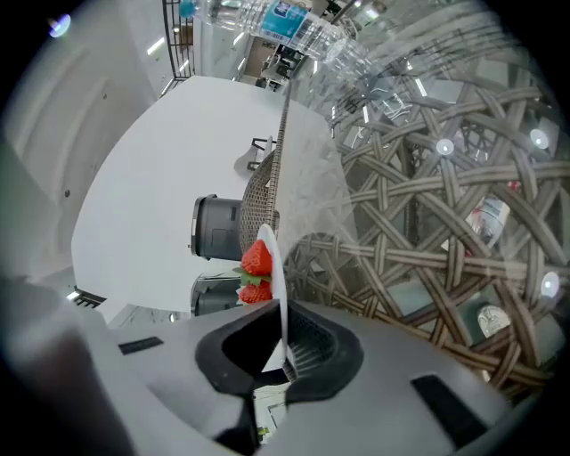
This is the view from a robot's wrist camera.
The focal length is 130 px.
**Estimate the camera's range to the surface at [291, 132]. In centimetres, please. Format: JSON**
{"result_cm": 20.6}

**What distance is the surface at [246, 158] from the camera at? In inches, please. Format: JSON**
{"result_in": 62.6}

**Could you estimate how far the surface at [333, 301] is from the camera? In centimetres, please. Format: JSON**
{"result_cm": 9.9}

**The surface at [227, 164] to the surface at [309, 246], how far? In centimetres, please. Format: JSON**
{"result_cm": 191.5}

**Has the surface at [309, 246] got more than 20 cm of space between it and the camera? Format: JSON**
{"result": false}

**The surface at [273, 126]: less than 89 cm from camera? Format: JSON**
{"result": false}

